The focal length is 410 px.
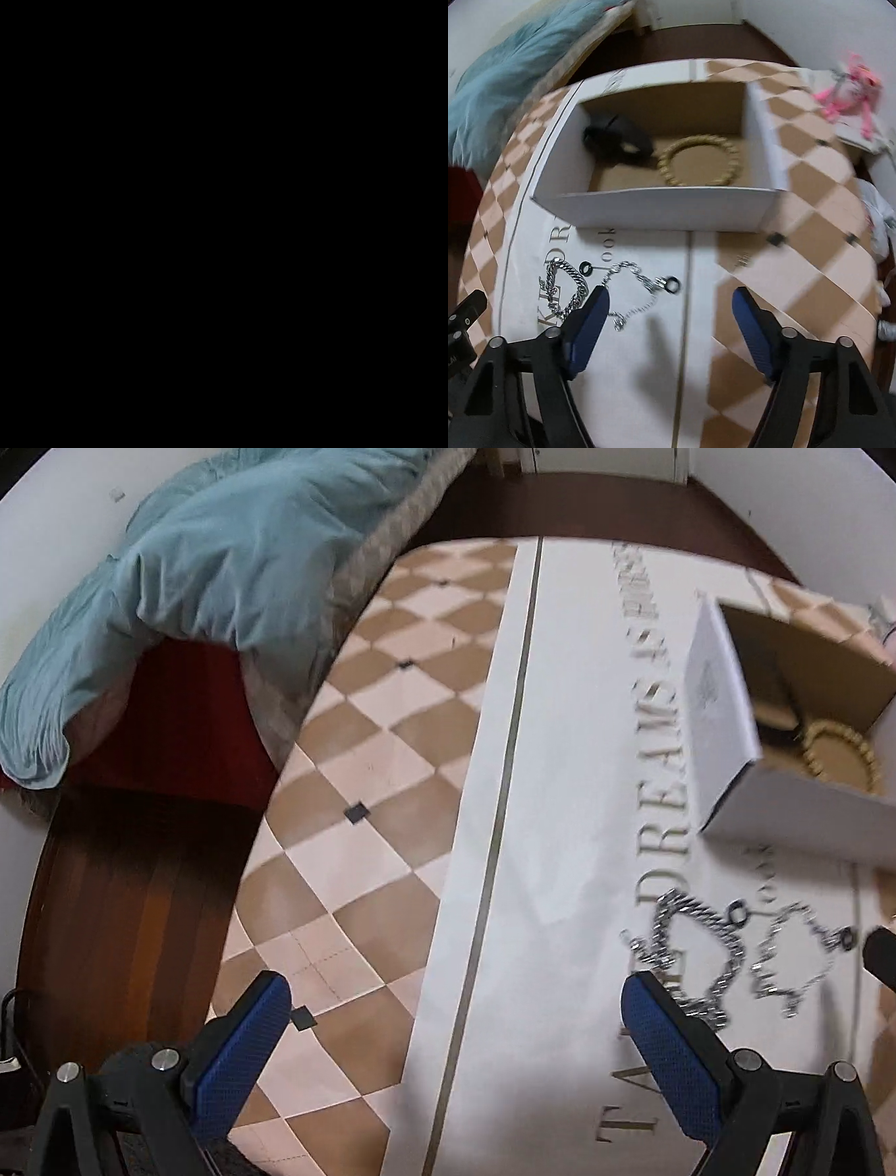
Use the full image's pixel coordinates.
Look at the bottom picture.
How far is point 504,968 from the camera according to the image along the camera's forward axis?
0.177 m

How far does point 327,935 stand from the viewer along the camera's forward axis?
0.203 m

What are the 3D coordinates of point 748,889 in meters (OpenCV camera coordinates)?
(0.156, 0.035, 0.165)

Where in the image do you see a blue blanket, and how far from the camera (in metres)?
[207, 561], 0.265 metres

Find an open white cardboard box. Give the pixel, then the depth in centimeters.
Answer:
(721,719), 15.7 centimeters

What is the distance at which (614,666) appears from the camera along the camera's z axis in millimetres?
247

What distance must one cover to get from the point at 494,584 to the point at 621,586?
0.367ft

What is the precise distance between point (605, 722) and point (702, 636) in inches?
3.25

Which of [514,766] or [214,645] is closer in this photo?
[514,766]

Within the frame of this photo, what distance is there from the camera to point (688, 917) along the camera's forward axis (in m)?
0.167

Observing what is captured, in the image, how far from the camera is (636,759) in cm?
21.3

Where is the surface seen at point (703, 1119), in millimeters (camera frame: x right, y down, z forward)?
(52, 59, 51)

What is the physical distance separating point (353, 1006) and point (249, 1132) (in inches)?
4.32

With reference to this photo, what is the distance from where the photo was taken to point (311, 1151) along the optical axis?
0.147 metres

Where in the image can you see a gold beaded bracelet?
[839, 754]

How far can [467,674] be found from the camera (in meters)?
0.268

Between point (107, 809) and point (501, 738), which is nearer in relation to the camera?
point (501, 738)

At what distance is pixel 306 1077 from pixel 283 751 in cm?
35.0

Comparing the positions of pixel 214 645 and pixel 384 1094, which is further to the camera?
pixel 214 645

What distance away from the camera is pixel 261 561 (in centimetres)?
28.1
